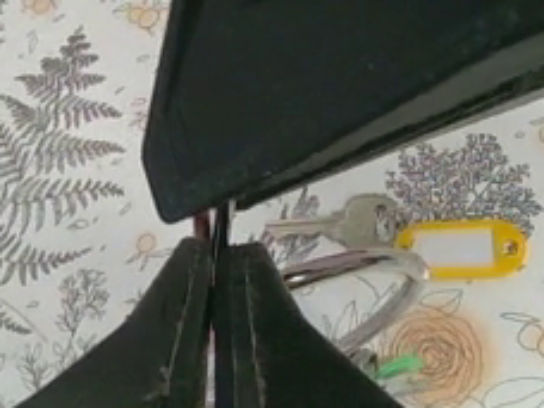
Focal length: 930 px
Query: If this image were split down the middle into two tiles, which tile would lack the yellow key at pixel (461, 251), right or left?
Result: Left.
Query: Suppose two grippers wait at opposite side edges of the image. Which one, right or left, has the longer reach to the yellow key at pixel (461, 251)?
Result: Left.
